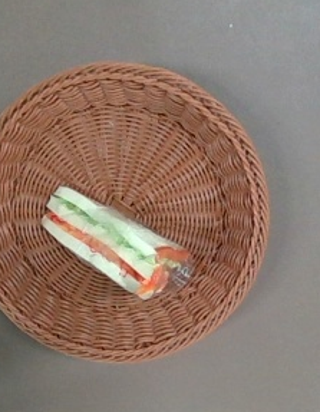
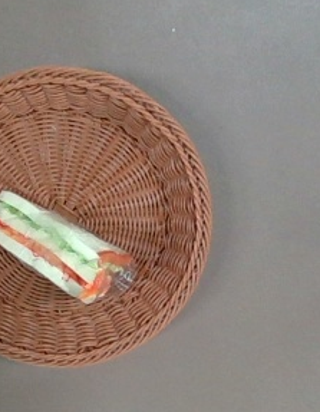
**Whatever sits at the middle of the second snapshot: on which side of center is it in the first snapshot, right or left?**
right

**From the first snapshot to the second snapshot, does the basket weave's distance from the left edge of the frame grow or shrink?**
shrink

